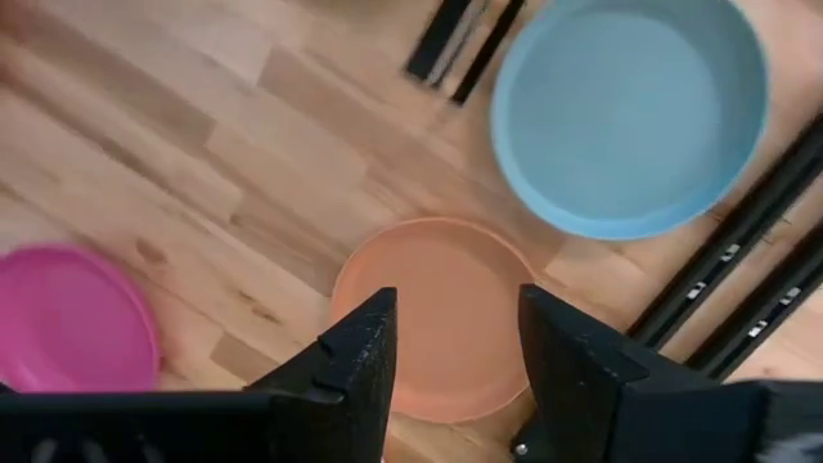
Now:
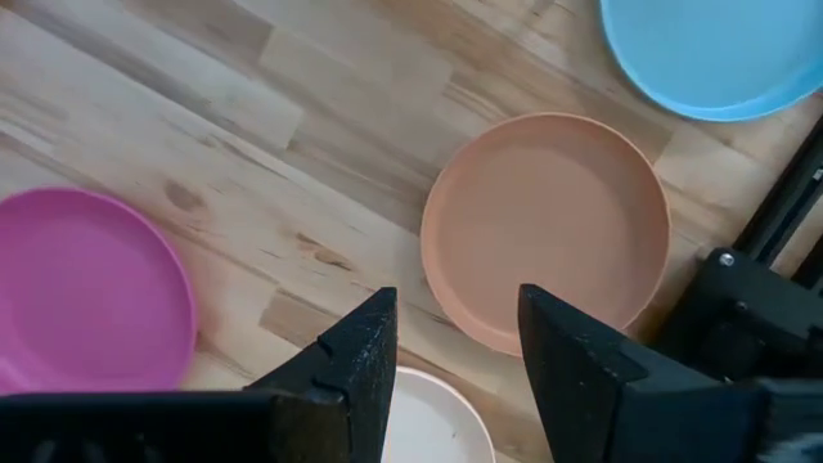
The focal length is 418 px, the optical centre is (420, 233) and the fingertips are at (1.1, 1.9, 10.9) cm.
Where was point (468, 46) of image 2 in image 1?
[382, 147]
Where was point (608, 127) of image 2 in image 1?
[498, 234]
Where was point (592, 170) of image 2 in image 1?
[486, 265]
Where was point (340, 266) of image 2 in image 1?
[271, 320]
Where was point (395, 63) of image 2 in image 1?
[319, 157]
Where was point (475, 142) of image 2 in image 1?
[383, 232]
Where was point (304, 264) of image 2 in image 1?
[243, 314]
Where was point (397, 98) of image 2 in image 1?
[319, 187]
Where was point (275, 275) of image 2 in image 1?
[222, 321]
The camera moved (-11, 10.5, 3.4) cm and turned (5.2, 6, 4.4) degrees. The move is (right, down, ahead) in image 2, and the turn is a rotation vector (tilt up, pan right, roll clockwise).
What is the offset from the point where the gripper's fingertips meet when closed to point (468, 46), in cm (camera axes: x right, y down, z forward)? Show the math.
Match in image 1: (382, 147)
Lens distortion: small
With the camera's turn undone = (382, 147) rotated by (-5.2, -6, -4.4) degrees = (333, 190)
Shift in y = 190 - 46 = 144 px
Pixels from centre = 190 - 233 = -43 px
Depth = (focal length * move down - pixels from centre * move ahead) / shift = (418 * 10.5 - (-43) * 3.4) / 144 = (4389 - (-146.2)) / 144 = 4535.2 / 144 = 31.5 cm
Right of the camera = (x - centre x) * depth / focal length = (468 - 420) * 31.5 / 418 = 3.6 cm
Down from the camera = (y - centre y) * depth / focal length = (46 - 233) * 31.5 / 418 = -14.1 cm
Offset = (right, down, depth) - fingertips = (3.6, -14.1, 31.5) - (1.1, 1.9, 10.9) = (2.5, -16.0, 20.6) cm
Would the fingertips close on that exact spot? no
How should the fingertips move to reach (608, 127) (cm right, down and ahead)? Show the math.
Match in image 1: (498, 234)
Lens distortion: small
With the camera's turn undone = (498, 234) rotated by (-5.2, -6, -4.4) degrees = (455, 267)
Shift in x = 455 - 608 = -153 px
Pixels from centre = 455 - 420 = 35 px
Depth = (focal length * move right - pixels from centre * move ahead) / shift = (418 * (-11) - 35 * 3.4) / (-153) = (-4598 - 119) / (-153) = -4717 / (-153) = 30.8 cm
Right of the camera = (x - centre x) * depth / focal length = (608 - 420) * 30.8 / 418 = 13.9 cm
Down from the camera = (y - centre y) * depth / focal length = (127 - 233) * 30.8 / 418 = -7.8 cm
Offset = (right, down, depth) - fingertips = (13.9, -7.8, 30.8) - (1.1, 1.9, 10.9) = (12.8, -9.7, 19.9) cm
Would the fingertips close on that exact spot? no
